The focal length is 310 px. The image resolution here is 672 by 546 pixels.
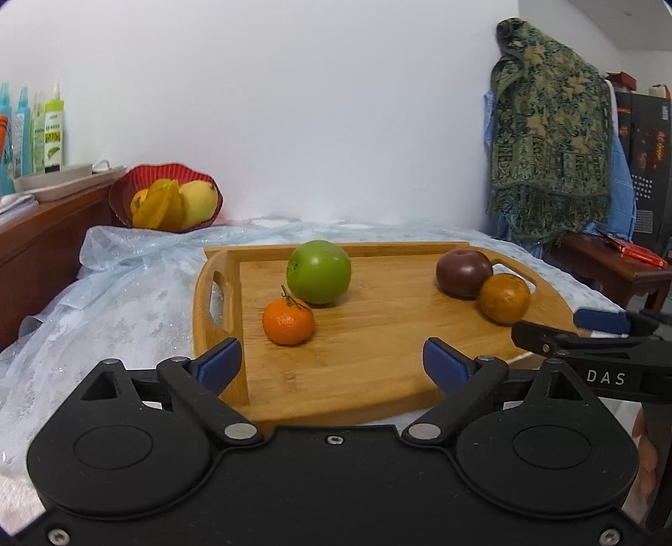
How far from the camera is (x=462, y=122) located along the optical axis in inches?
28.90

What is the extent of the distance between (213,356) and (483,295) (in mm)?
260

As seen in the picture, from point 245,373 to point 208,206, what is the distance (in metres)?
0.38

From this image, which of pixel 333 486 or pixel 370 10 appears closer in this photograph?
pixel 333 486

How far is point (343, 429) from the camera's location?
0.06 m

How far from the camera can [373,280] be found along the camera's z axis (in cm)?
35.4

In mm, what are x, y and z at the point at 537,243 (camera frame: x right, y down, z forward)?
(552, -56, 727)

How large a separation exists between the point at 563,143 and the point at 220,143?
3.117ft

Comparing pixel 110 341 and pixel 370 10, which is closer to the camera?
pixel 110 341

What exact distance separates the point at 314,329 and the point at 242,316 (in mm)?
66

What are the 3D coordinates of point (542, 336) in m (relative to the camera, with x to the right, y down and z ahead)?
(0.131, 0.046, 0.163)

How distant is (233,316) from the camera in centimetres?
25.1

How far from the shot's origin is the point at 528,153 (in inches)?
25.99

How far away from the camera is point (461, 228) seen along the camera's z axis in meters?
0.80

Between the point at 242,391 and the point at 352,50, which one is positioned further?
the point at 352,50

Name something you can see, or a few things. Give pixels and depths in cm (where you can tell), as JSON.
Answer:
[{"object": "low wooden table", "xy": [608, 268]}, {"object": "brownish orange", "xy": [504, 297], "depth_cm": 26.5}, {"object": "patterned cloth", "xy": [549, 139], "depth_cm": 68.1}, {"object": "green apple", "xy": [318, 272], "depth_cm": 26.9}, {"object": "wooden cabinet", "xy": [38, 248]}, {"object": "wooden tray", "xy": [379, 370], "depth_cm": 21.8}]

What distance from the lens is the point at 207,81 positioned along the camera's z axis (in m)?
0.57

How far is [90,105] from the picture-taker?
1.637 ft
